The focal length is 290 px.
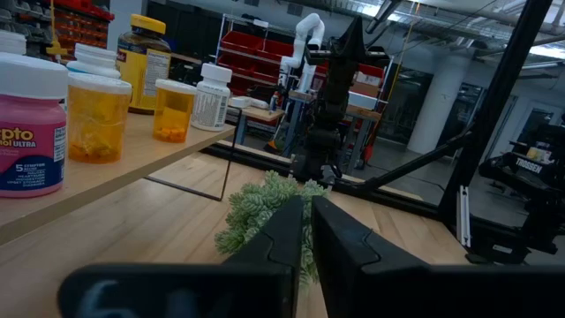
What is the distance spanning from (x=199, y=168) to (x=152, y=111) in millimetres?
263

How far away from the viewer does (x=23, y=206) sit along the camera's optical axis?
0.517ft

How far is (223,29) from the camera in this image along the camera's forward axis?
4.713m

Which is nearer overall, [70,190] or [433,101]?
[70,190]

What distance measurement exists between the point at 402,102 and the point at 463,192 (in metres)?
5.189

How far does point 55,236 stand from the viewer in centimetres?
34.8

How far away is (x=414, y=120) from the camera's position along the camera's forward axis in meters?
5.509

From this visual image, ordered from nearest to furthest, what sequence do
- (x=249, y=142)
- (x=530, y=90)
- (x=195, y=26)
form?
1. (x=249, y=142)
2. (x=195, y=26)
3. (x=530, y=90)

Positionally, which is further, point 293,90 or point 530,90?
point 530,90

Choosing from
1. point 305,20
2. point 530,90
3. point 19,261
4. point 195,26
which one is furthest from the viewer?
point 530,90

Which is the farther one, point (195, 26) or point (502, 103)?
point (195, 26)

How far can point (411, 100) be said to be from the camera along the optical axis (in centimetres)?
542.0

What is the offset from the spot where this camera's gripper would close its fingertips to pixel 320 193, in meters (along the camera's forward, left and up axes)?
(0.224, -0.031, -0.017)

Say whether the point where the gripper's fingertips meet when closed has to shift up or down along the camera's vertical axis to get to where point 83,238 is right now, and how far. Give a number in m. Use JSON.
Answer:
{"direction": "down", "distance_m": 0.078}

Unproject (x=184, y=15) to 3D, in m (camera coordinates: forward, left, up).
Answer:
(4.675, 1.636, 2.409)

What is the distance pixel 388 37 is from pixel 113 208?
19.123ft

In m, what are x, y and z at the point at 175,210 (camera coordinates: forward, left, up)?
(0.476, 0.182, -0.081)

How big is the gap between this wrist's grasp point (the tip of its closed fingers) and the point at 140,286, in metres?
0.080

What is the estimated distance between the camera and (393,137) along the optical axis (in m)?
5.579

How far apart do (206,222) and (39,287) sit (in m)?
0.221

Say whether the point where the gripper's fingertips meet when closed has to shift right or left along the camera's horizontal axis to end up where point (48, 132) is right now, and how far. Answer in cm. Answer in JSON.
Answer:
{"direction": "left", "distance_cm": 14.9}

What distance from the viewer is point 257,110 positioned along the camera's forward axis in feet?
7.768

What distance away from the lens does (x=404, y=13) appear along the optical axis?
5.033m

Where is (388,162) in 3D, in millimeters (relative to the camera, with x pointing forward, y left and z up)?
(5033, -1843, -4)

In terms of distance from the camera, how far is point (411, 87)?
5.372m

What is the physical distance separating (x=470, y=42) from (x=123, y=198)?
256.29 inches

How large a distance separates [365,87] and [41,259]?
310.9 centimetres
